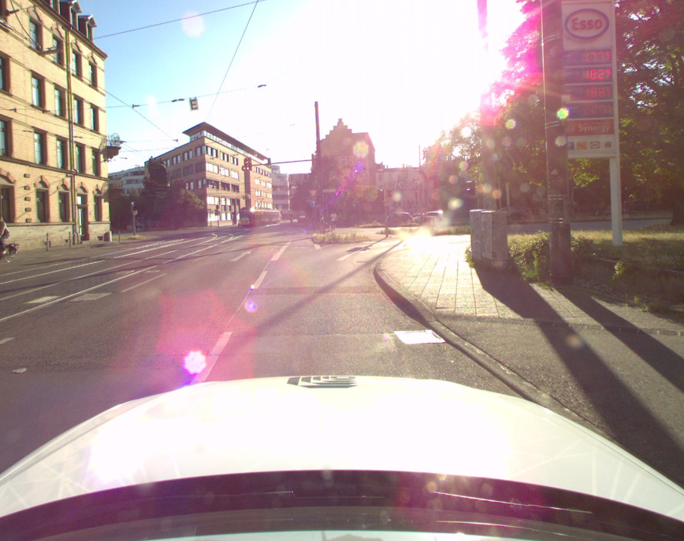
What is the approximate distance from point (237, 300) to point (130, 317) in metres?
1.88

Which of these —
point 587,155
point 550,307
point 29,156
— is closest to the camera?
point 550,307

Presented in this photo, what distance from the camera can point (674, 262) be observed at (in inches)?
250

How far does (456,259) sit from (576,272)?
4456 millimetres

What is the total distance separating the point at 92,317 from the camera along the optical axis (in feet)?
21.5

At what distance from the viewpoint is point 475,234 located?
11298mm

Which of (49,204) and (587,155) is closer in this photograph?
(587,155)

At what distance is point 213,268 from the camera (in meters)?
12.6

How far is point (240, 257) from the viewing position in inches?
631

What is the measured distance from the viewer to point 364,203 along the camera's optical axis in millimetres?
60297

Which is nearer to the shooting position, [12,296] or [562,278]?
[562,278]

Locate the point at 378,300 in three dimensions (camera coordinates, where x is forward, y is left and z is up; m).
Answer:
(7.77, -0.64, -0.52)

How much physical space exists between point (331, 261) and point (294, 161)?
20.7 meters

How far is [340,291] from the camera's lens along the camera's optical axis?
8665 millimetres

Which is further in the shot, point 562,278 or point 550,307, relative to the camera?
point 562,278

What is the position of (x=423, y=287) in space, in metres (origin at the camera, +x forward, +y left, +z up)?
(8.18, -1.53, -0.30)

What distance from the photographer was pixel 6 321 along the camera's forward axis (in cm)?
636

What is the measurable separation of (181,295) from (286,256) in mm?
7947

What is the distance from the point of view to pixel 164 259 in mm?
15658

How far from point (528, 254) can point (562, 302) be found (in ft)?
11.4

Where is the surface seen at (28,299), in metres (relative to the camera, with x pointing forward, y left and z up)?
(8.33, 6.48, -0.58)

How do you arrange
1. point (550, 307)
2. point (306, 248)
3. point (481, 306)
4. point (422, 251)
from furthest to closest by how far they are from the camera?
point (306, 248), point (422, 251), point (481, 306), point (550, 307)

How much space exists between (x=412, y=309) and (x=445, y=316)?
738 millimetres
